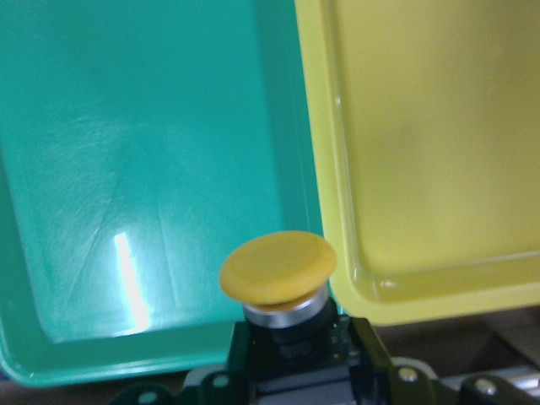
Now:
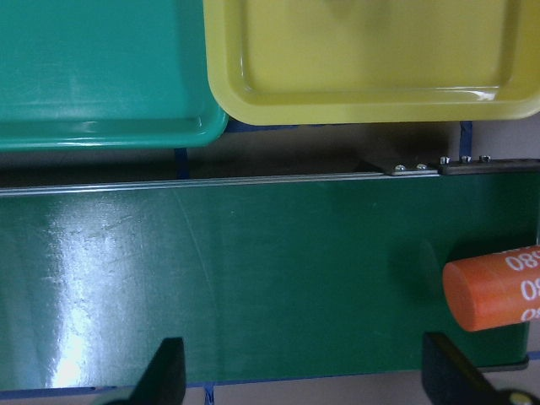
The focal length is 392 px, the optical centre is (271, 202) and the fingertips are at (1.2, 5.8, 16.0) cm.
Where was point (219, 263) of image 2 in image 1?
out of view
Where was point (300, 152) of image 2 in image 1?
[425, 330]
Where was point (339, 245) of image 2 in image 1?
out of view
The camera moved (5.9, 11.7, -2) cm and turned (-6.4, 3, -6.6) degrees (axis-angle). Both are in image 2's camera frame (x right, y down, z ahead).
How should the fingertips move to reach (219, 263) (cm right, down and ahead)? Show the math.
In image 1: out of view, so can't triangulate
Depth by eye ≈ 27.3 cm
Right of the camera = (x − centre x) × depth / focal length = (219 − 271) × 27.3 / 392 = -3.6 cm
Down from the camera = (y − centre y) × depth / focal length = (263 − 202) × 27.3 / 392 = 4.2 cm
From the fingertips = (right, down, depth) − fingertips = (-3.6, 4.2, 27.3) − (1.2, 5.8, 16.0) = (-4.8, -1.6, 11.3) cm
If I closed now, would that point be between the fingertips? no
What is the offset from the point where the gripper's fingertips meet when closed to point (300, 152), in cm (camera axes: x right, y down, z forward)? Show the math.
In image 1: (425, 330)
Lens distortion: small
Without the rotation = (425, 330) rotated by (6.4, -3, 6.6) degrees = (385, 296)
Parallax in y = 296 − 152 = 144 px
Pixels from centre = 296 − 202 = 94 px
Depth = (focal length × move down − pixels from centre × move ahead) / parallax = (392 × 11.7 − 94 × (-2)) / 144 = (4586.4 − (-188)) / 144 = 4774.4 / 144 = 33.2 cm
Right of the camera = (x − centre x) × depth / focal length = (300 − 271) × 33.2 / 392 = 2.5 cm
Down from the camera = (y − centre y) × depth / focal length = (152 − 202) × 33.2 / 392 = -4.2 cm
From the fingertips = (right, down, depth) − fingertips = (2.5, -4.2, 33.2) − (1.2, 5.8, 16.0) = (1.3, -10.0, 17.2) cm
If I closed now, would that point be between the fingertips? no
